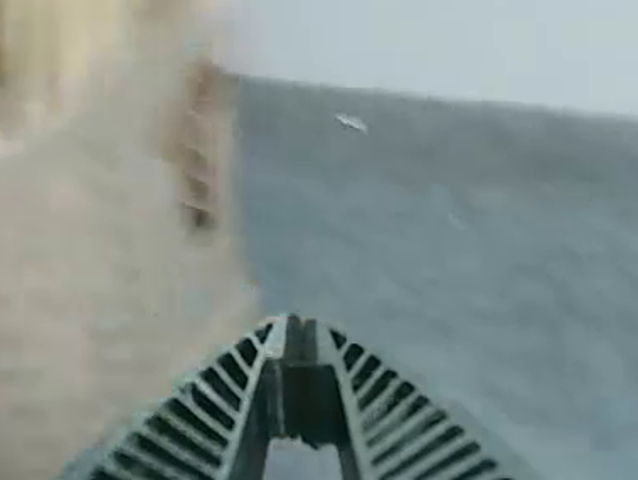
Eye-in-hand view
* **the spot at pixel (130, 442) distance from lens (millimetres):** 96
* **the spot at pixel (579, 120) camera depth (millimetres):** 463
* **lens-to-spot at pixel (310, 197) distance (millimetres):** 412
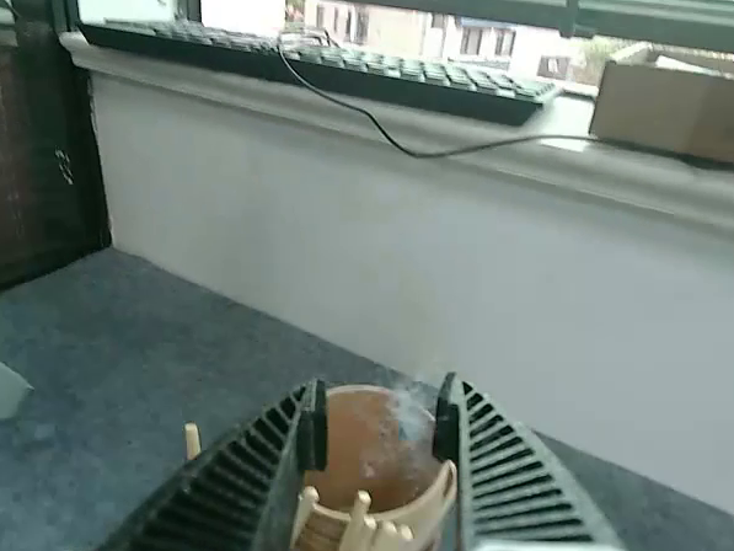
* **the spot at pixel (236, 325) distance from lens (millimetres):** 615
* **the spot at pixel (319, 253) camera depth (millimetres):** 562
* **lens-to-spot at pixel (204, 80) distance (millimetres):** 534
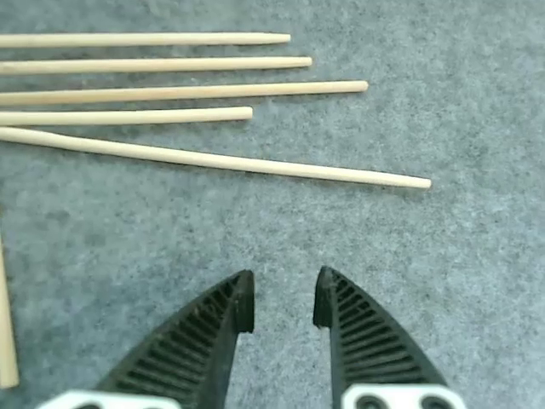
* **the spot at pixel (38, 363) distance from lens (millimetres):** 134
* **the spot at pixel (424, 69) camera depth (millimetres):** 216
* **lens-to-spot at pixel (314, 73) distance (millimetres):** 201
